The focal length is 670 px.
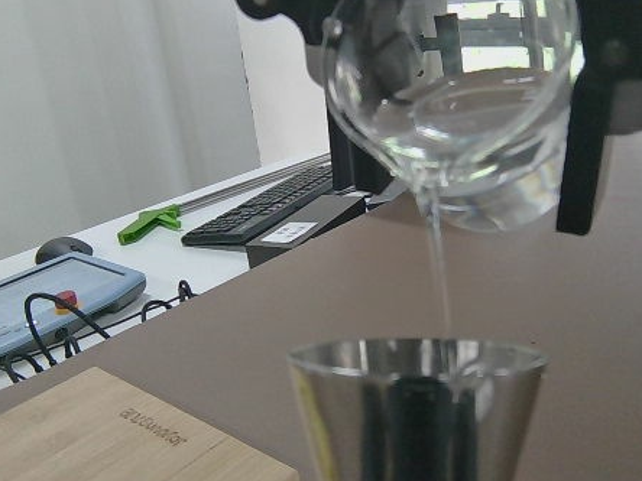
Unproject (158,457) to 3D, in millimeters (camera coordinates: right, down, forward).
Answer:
(-103, 138, 433)

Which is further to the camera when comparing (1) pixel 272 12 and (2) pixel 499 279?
(2) pixel 499 279

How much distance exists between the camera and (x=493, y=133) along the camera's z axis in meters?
0.135

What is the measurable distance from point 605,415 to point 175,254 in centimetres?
82.6

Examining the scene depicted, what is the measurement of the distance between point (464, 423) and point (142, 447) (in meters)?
0.385

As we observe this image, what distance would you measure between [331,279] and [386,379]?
1.990 feet

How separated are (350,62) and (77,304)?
84.5cm

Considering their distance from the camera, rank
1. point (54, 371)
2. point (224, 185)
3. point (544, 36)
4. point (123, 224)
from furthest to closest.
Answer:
point (224, 185), point (123, 224), point (54, 371), point (544, 36)

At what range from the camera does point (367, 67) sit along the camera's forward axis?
0.142m

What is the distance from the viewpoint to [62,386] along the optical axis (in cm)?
53.5

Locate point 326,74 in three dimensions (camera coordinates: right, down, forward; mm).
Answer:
(1, -36, 148)

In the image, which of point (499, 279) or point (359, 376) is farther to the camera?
point (499, 279)

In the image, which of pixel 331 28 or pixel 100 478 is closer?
pixel 331 28

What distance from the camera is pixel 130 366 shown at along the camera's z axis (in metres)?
0.589

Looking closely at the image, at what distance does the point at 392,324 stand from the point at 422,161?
0.467 meters

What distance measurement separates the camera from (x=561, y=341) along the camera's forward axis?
0.527 m

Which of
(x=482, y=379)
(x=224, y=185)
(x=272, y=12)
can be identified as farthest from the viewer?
(x=224, y=185)

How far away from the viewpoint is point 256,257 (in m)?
0.947

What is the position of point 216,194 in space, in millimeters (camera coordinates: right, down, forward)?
(-222, -98, 1444)

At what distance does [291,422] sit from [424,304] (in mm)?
200

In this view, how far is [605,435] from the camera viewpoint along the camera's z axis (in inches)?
16.38

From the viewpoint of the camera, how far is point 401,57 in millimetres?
141

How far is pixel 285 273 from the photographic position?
73.8cm
